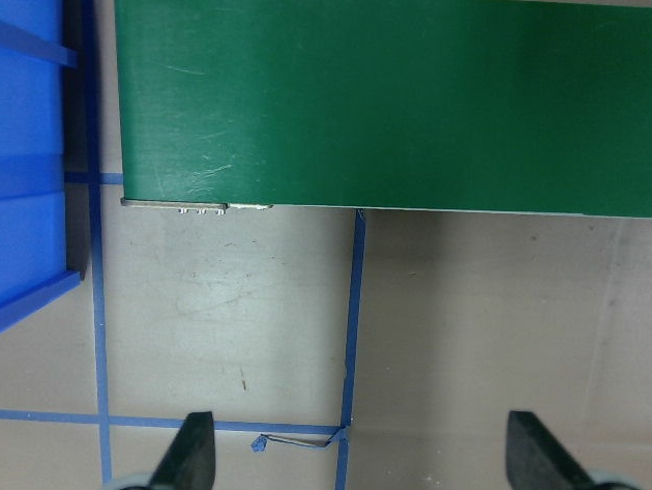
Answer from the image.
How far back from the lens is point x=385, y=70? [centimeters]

34.2 centimeters

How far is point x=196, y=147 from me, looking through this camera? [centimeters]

35.1 centimeters

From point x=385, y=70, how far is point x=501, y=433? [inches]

14.6 inches

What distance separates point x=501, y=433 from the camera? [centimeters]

48.3 centimeters

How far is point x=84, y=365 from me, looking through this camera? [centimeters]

46.3 centimeters

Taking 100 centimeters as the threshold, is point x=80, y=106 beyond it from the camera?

No

